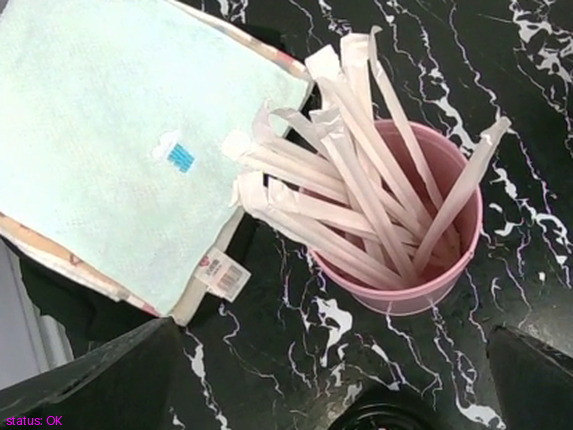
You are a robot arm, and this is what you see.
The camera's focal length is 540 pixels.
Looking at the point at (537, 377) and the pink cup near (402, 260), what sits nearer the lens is the point at (537, 377).
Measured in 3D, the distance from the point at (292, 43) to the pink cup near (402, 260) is 25.2 centimeters.
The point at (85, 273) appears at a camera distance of 48.4 centimeters.
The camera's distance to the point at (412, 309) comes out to 42.5 centimeters.
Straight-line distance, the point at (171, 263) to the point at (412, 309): 20.5 centimeters.
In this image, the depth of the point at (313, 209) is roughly 30.4 centimeters.
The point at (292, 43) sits 52.7 centimeters from the camera.
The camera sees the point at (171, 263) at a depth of 46.8 centimeters.
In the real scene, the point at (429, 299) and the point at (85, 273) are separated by 29.4 centimeters, point to point.
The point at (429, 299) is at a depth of 42.0 centimeters.
